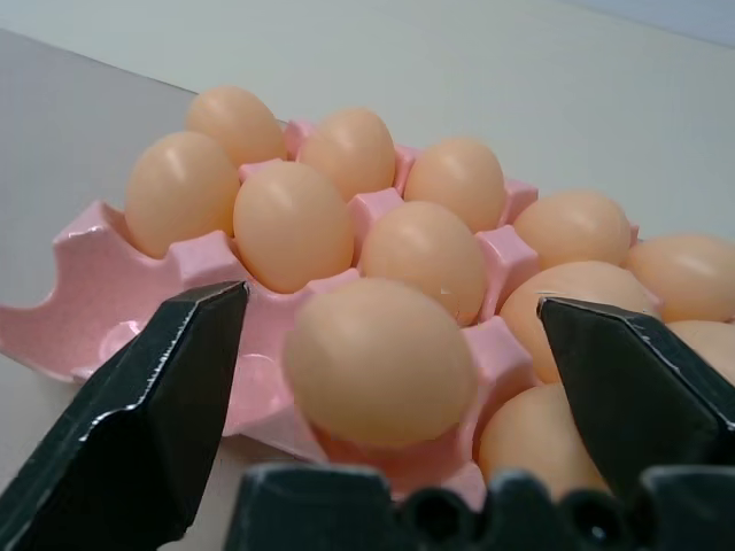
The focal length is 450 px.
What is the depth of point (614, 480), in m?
0.076
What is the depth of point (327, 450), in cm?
10.9
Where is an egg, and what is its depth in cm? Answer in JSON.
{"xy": [381, 372], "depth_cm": 10.3}
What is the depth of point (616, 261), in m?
0.168
